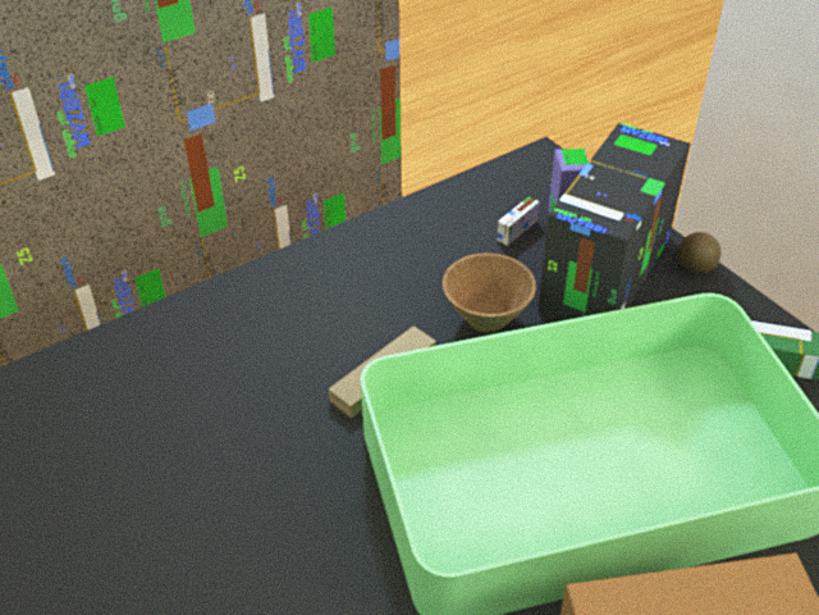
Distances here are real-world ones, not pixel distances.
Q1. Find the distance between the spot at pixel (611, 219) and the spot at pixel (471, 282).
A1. Roughly 6 inches

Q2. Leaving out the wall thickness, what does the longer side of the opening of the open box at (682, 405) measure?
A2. Roughly 13 inches

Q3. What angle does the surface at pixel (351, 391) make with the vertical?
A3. Roughly 90°

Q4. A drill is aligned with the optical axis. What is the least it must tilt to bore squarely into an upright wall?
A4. Roughly 44°

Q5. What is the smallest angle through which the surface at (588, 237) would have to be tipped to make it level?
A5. Roughly 90°

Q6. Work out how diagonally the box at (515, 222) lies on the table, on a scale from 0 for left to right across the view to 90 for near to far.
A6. Roughly 49°

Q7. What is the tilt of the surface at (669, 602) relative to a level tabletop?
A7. Roughly 0°

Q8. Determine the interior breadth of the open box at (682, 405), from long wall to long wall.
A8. Roughly 8 inches

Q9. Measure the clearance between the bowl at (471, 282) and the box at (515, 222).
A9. Roughly 3 inches

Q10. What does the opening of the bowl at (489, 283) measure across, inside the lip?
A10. Roughly 3 inches

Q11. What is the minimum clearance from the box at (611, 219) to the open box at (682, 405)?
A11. Roughly 1 inch

